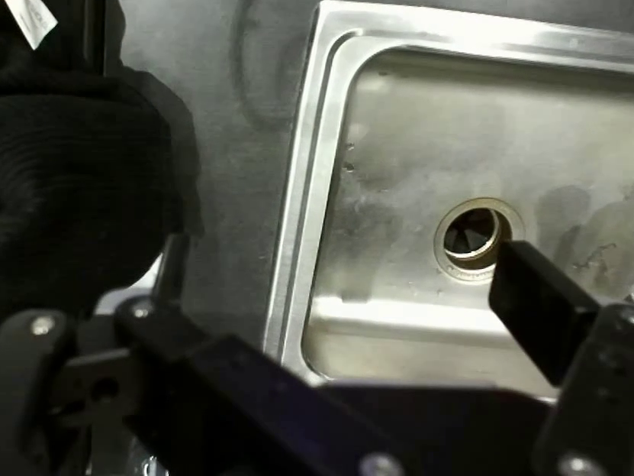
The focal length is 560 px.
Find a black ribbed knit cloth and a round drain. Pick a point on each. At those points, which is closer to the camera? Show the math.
Black ribbed knit cloth: at (15, 203), depth ~ 31.7 cm
Round drain: at (479, 225), depth ~ 73.4 cm
Depths: 31.7 < 73.4
Closer: black ribbed knit cloth
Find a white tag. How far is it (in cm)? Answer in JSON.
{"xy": [35, 20], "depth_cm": 38.3}
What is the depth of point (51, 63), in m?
0.40
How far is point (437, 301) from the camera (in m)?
0.76
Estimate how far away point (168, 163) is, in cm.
45.4
